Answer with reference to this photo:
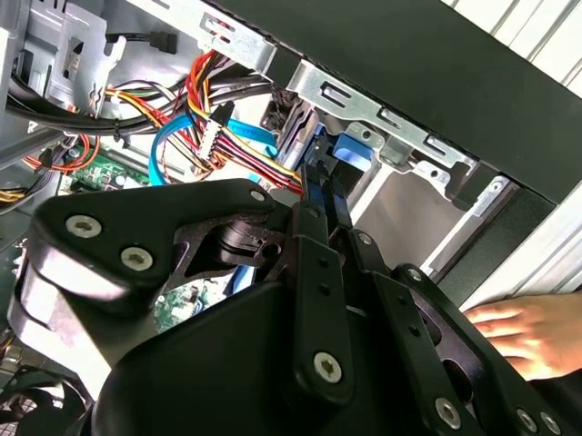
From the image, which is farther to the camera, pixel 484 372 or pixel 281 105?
pixel 281 105

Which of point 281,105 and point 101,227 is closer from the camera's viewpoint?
point 101,227

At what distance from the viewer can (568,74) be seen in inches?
11.45

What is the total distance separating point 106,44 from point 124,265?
21.1cm

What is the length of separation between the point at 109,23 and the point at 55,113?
93 mm

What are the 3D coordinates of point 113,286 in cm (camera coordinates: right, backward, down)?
(-3.3, -6.6, 1.3)

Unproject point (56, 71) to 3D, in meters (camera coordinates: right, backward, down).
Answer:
(-0.150, -0.229, -0.093)

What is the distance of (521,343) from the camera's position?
0.373 metres

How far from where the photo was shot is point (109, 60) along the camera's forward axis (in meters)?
0.226

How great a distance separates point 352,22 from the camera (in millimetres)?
118

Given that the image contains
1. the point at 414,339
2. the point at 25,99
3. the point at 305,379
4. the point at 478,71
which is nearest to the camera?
the point at 305,379

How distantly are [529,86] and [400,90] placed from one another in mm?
46

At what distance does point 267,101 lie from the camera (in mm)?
290

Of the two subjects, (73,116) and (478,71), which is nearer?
(478,71)

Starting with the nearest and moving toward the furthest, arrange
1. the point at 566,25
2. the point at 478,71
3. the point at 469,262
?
the point at 478,71
the point at 469,262
the point at 566,25

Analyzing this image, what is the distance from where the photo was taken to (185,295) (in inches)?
14.49

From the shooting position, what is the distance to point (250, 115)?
29.5cm

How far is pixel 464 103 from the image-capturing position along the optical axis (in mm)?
130

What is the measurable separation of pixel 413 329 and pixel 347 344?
0.023 m

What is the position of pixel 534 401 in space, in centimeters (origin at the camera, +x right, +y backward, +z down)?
(5.8, -8.4, 4.4)

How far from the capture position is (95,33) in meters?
0.219

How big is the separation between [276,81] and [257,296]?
0.083m

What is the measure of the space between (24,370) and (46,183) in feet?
0.606
